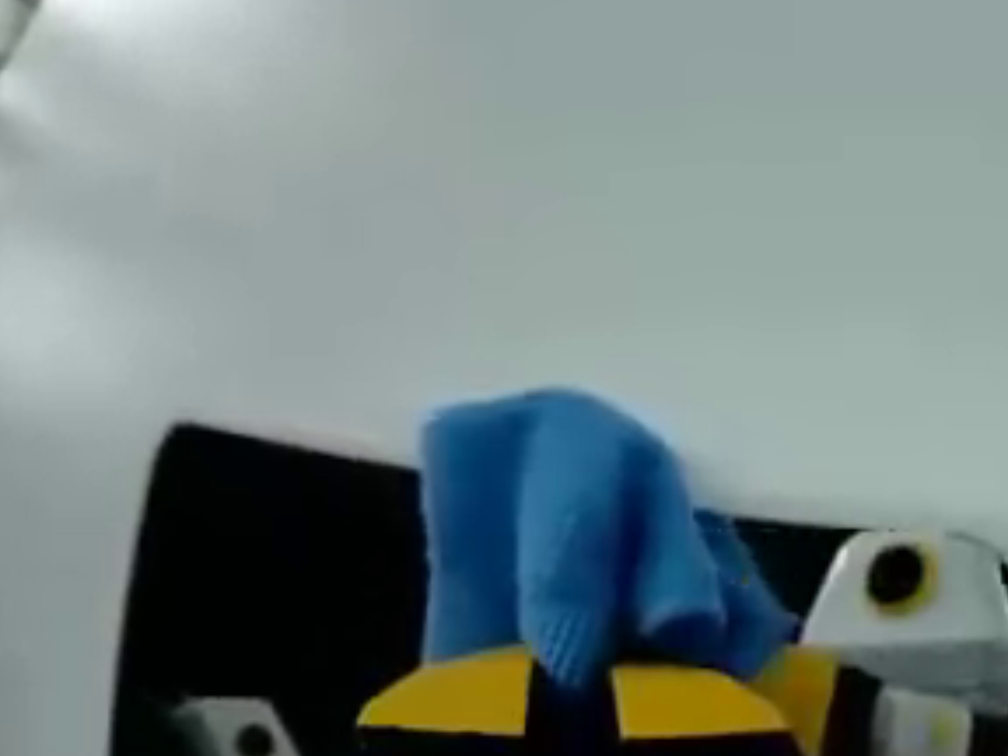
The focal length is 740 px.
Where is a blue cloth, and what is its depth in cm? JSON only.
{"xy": [572, 547], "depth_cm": 10.7}
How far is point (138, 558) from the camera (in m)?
0.199
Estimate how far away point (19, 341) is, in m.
0.300
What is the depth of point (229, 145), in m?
0.253
